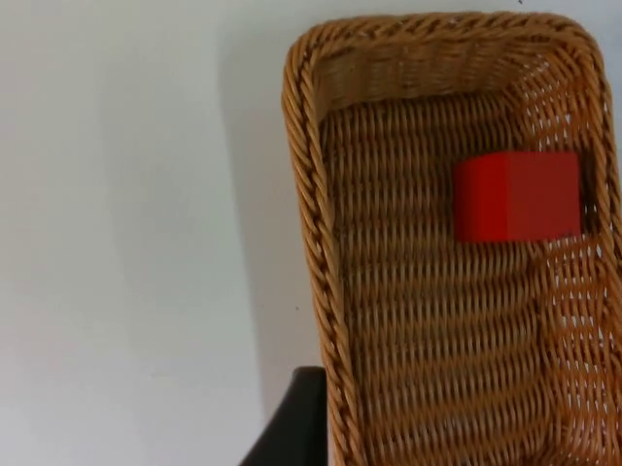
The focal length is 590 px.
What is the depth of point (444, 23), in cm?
31.7
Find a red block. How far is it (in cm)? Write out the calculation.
Position in the image: (512, 196)
Opposite edges: (517, 152), (517, 240)
Apparent size = 240 - 152 = 88 px
Actual size ~ 4.7 cm
Depth = focal length * actual size / apparent size = 590 * 4.7 / 88 = 31.5 cm
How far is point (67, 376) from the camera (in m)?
0.319
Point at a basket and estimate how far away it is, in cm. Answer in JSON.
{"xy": [469, 353], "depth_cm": 36.5}
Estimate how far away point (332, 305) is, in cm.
29.3
